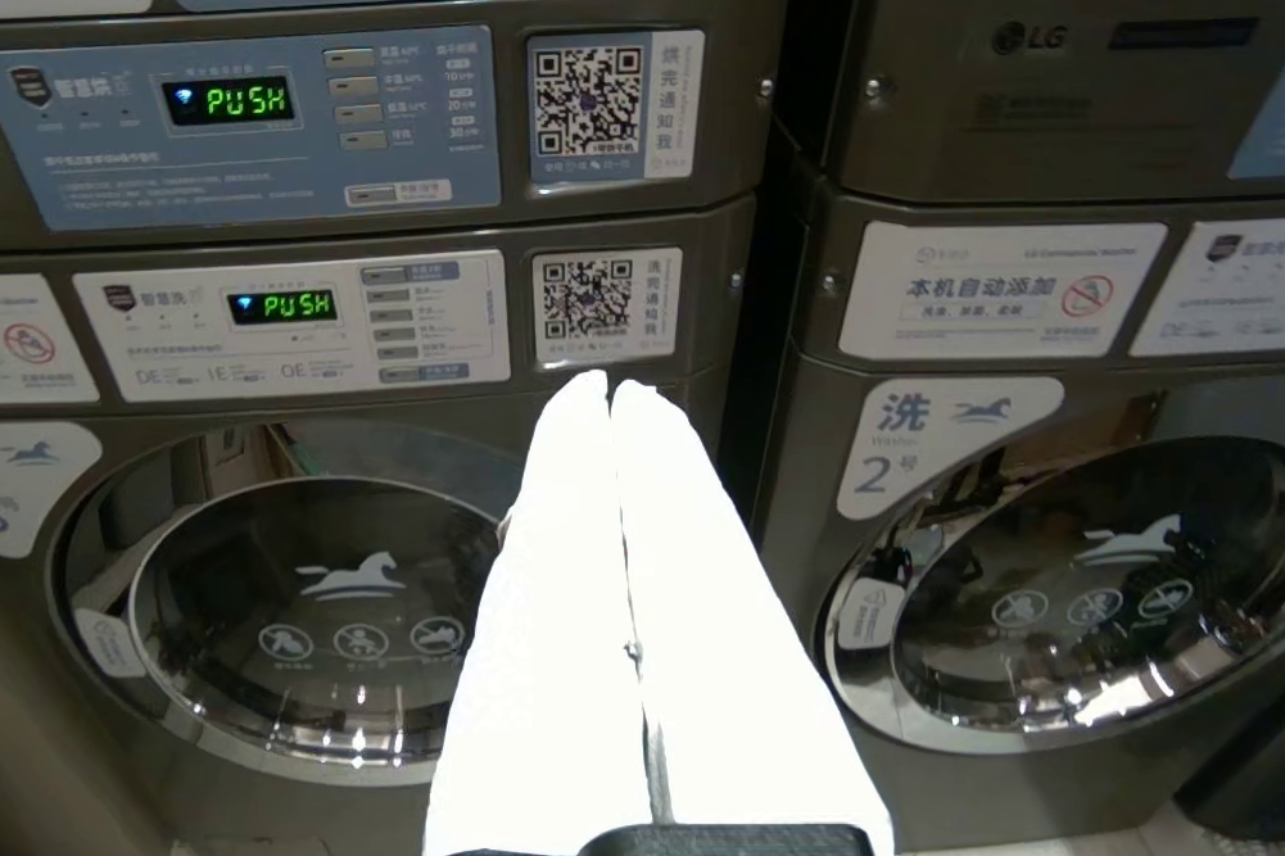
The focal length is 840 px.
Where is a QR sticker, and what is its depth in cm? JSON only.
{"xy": [591, 77], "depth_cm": 48.5}
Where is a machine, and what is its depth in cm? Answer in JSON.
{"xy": [198, 272], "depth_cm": 55.0}
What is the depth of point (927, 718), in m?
0.940
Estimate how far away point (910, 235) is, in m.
0.559
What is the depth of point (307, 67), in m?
0.467
